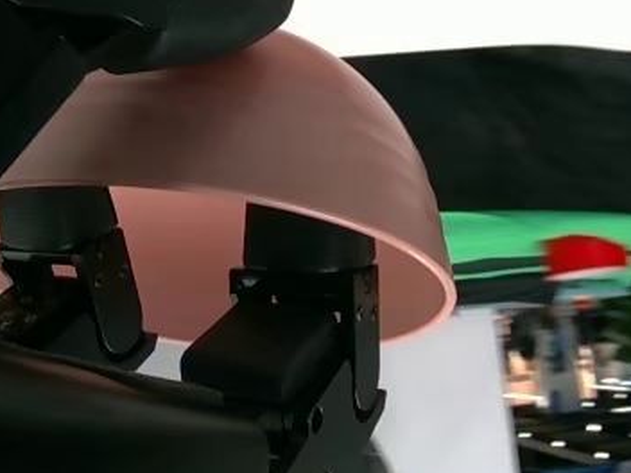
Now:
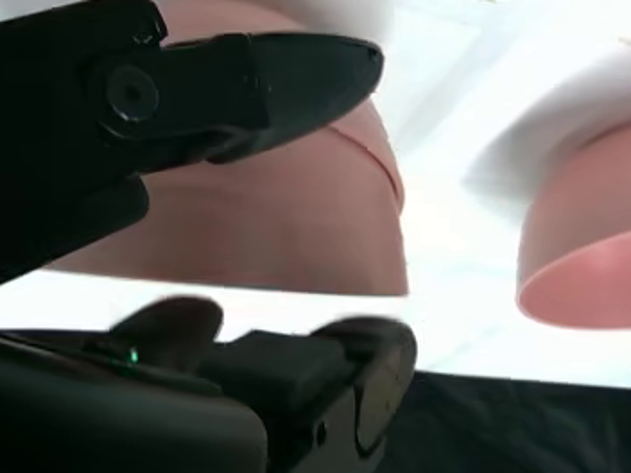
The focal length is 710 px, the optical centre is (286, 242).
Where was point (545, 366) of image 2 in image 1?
out of view
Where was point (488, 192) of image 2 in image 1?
out of view
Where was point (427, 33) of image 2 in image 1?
out of view
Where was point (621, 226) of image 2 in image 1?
out of view
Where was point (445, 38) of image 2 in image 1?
out of view
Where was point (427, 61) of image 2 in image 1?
out of view
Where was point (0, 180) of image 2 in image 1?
on the gripper
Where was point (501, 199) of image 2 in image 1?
out of view
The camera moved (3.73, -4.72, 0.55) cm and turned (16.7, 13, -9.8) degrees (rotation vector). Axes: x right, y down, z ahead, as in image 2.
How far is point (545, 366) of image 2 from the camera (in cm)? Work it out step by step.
Same point in image 1: out of view, so can't triangulate
Depth by eye ≈ 59.3 cm
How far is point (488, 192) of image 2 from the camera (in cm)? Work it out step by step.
Same point in image 1: out of view, so can't triangulate
Depth by eye ≈ 32.8 cm
